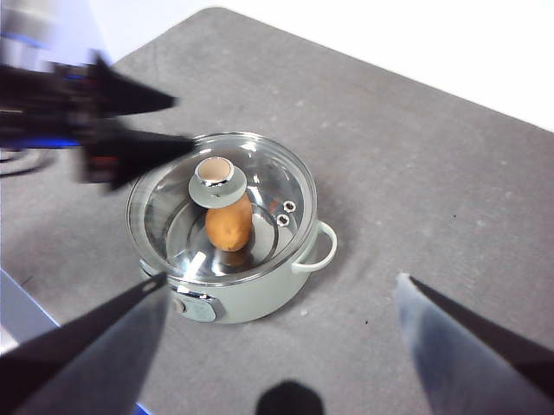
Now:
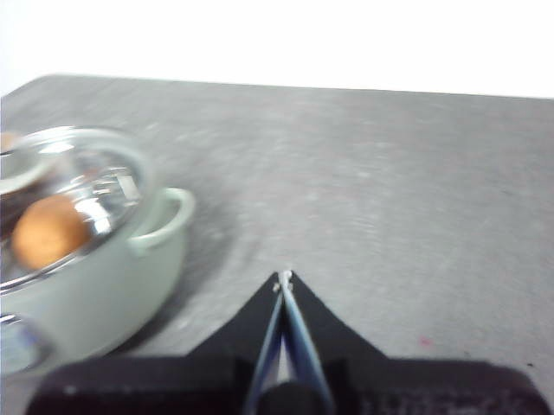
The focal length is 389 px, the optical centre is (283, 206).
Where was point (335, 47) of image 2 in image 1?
[500, 70]
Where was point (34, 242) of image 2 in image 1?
[220, 228]
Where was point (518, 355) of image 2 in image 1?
out of view
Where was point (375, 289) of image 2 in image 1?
hidden
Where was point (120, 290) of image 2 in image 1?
[275, 291]
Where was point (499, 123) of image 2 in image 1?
out of view
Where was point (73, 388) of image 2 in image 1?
on the gripper
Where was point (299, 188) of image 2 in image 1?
[418, 217]
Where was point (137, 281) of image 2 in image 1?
[286, 286]
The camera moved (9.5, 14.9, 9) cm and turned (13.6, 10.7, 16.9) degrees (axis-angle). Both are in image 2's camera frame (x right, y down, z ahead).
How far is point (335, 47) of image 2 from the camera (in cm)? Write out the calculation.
In image 1: (500, 70)
Lens distortion: small
Without the rotation = (500, 70) rotated by (-13.6, -10.7, -16.9) degrees = (375, 133)
Shift in y = 133 - 47 = 86 px
Pixels from centre = 133 - 206 = -73 px
Depth = (focal length * move down - pixels from centre * move ahead) / shift = (389 * 14.9 - (-73) * 9) / 86 = (5796.1 - (-657)) / 86 = 6453.1 / 86 = 75.0 cm
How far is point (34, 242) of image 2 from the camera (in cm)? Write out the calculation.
In image 1: (220, 228)
Lens distortion: small
Without the rotation = (220, 228) rotated by (-13.6, -10.7, -16.9) degrees = (162, 357)
Shift in x = 162 - 34 = 128 px
Pixels from centre = 162 - 283 = -121 px
Depth = (focal length * move right - pixels from centre * move ahead) / shift = (389 * 9.5 - (-121) * 9) / 128 = (3695.5 - (-1089)) / 128 = 4784.5 / 128 = 37.4 cm
